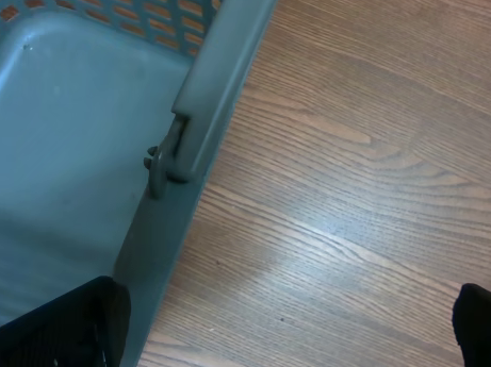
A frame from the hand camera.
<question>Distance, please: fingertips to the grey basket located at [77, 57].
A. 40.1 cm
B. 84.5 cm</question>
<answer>A</answer>
